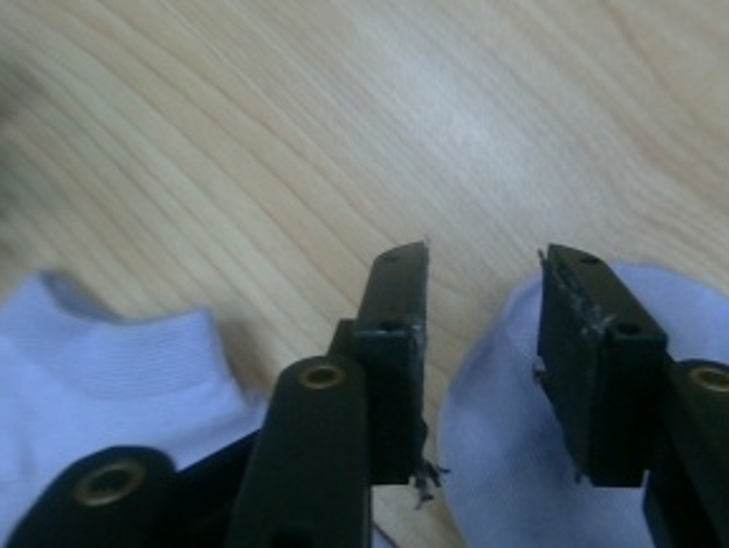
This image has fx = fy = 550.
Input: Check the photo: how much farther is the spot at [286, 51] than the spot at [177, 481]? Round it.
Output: 10 cm
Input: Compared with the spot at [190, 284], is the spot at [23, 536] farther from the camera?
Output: no
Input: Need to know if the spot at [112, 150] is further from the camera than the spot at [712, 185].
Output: yes
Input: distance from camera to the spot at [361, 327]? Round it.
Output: 8 cm
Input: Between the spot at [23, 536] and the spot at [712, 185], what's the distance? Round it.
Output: 16 cm
